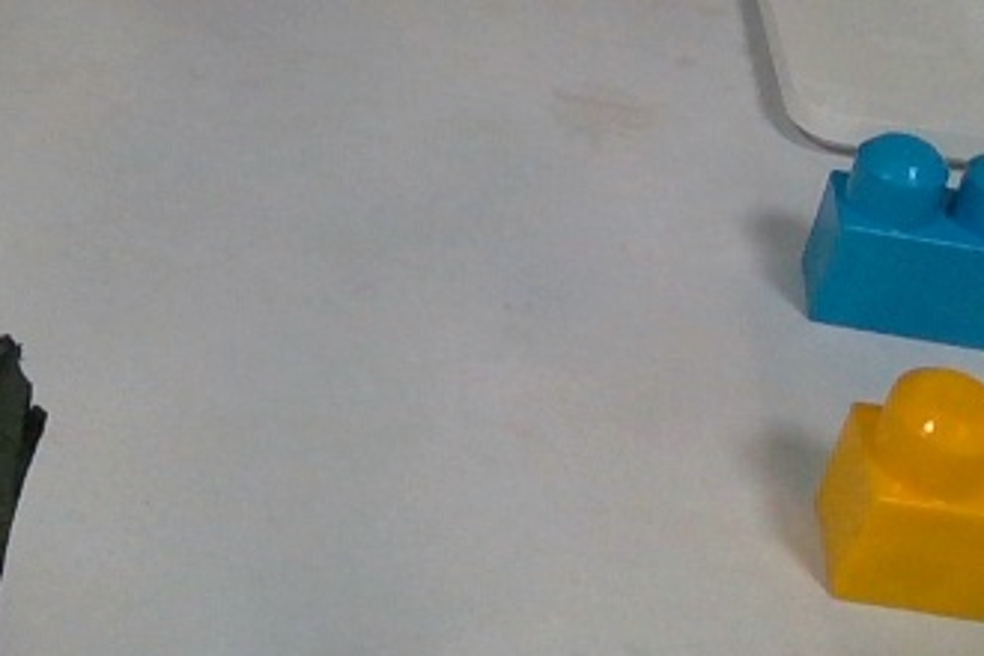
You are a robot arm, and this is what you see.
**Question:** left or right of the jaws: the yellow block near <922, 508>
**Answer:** Right

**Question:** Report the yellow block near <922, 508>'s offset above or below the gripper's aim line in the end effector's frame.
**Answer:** 13.6cm down

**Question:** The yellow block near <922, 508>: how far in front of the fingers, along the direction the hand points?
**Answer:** Approx. 11.4cm

